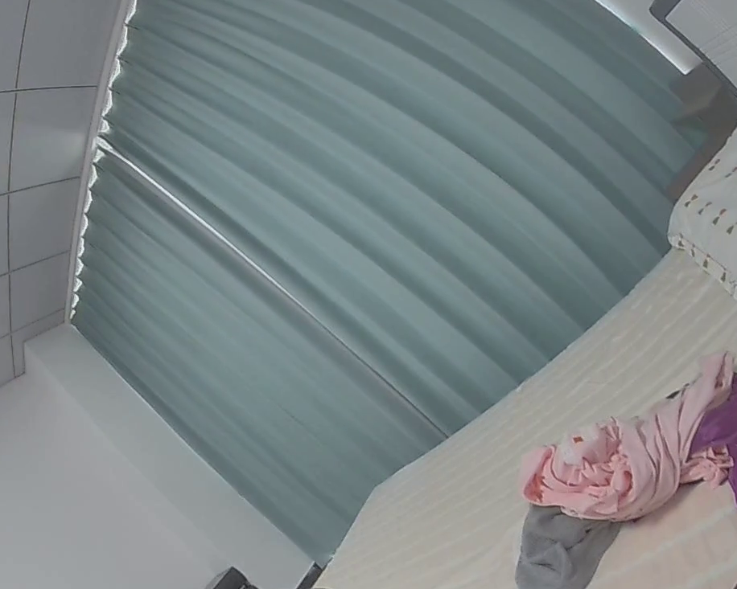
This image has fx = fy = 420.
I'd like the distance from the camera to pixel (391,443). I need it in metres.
2.098
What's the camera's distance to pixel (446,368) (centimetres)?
187.1
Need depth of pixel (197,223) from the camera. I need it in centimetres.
211.5
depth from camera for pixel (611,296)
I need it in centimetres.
154.0
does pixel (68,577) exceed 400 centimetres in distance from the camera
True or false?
false
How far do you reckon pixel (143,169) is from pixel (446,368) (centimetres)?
191.4
